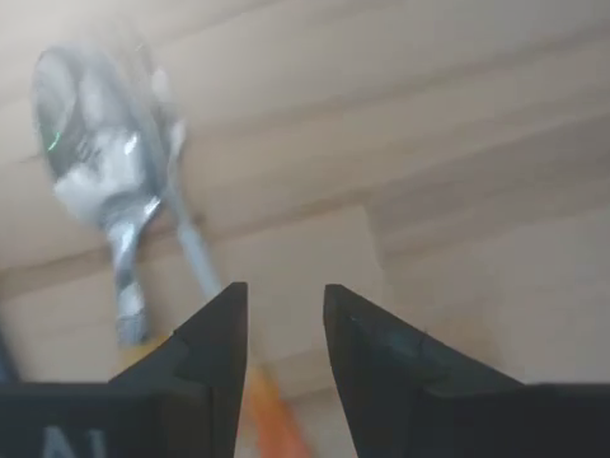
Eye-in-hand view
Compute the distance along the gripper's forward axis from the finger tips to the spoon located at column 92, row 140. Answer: approx. 29 millimetres
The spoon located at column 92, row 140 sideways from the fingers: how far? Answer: 59 millimetres to the left
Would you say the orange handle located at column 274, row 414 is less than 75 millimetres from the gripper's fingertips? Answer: yes
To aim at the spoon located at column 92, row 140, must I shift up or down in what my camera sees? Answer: up
